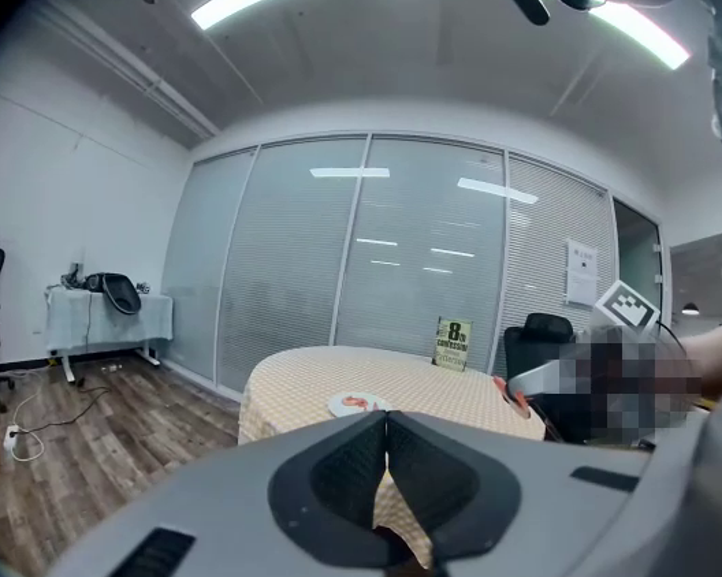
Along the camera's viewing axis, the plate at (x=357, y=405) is 44 cm out.
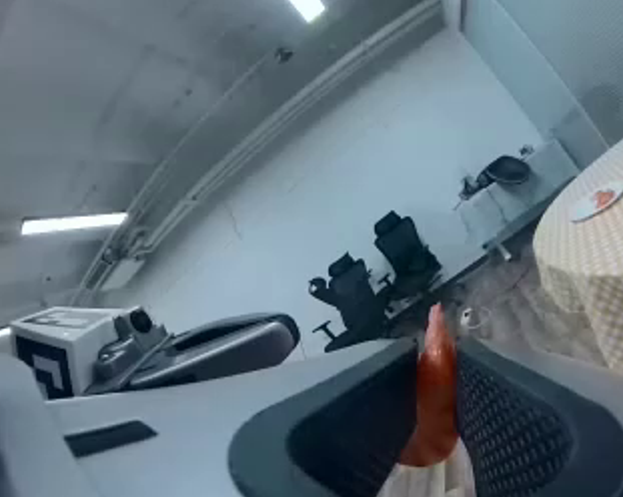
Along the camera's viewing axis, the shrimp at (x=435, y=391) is 10 cm out.
